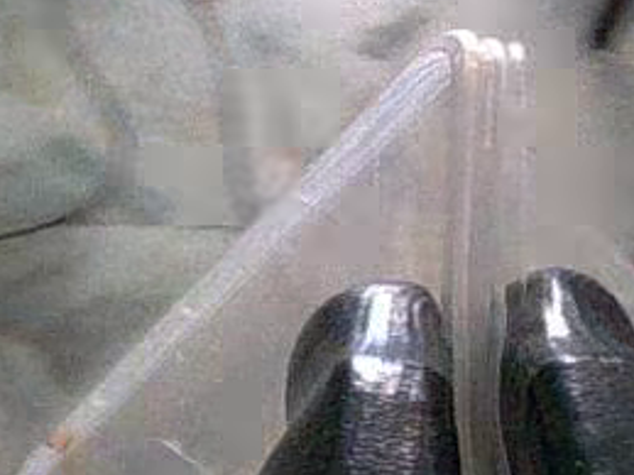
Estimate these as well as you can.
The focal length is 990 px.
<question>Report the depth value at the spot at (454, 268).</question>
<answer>approximately 96mm</answer>
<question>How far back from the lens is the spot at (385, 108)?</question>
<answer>approximately 121mm</answer>
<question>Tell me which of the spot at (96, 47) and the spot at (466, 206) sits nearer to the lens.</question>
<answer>the spot at (466, 206)</answer>
